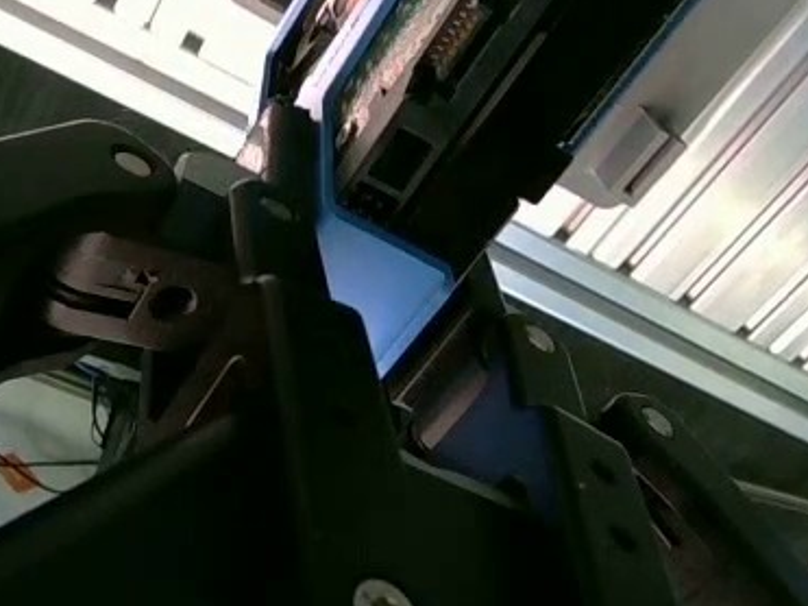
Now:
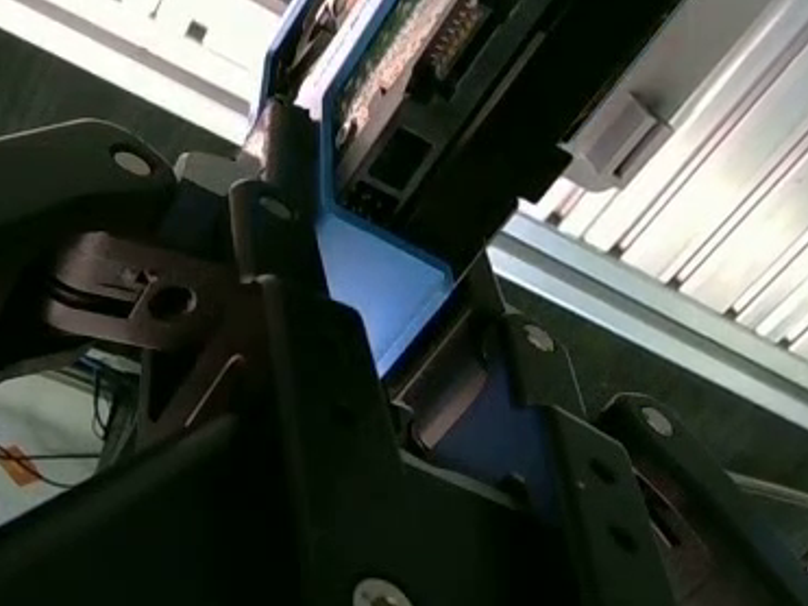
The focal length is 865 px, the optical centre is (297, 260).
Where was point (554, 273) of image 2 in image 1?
[559, 289]
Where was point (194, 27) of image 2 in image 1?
[190, 38]
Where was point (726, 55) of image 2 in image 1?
[740, 68]
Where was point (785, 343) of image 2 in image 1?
[798, 361]
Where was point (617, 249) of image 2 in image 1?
[626, 266]
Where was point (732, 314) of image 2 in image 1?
[745, 333]
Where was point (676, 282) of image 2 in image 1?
[687, 300]
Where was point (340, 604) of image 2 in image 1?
on the gripper
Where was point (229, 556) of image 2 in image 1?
on the gripper
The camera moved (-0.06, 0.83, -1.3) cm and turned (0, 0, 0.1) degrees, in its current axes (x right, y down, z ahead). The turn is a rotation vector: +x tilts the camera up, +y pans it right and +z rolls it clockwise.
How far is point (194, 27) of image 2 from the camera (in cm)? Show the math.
In image 1: (190, 38)
Lens distortion: small
With the camera's turn undone = (190, 38) rotated by (0, 0, -0.1) degrees = (190, 38)
Parallax in y = 38 - 27 = 11 px
Pixels from centre = 38 - 260 = -222 px
Depth = (focal length · move down - pixels from centre · move ahead) / parallax = (865 · 0.83 - (-222) · (-1.3)) / 11 = (717.95 - 288.6) / 11 = 429.35 / 11 = 39.0 cm
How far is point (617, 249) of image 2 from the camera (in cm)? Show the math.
In image 1: (626, 266)
Lens distortion: small
With the camera's turn undone = (626, 266) rotated by (0, 0, -0.1) degrees = (626, 265)
Parallax in y = 265 - 249 = 16 px
Pixels from centre = 265 - 260 = 5 px
Depth = (focal length · move down - pixels from centre · move ahead) / parallax = (865 · 0.83 - 5 · (-1.3)) / 16 = (717.95 - (-6.5)) / 16 = 724.45 / 16 = 45.3 cm
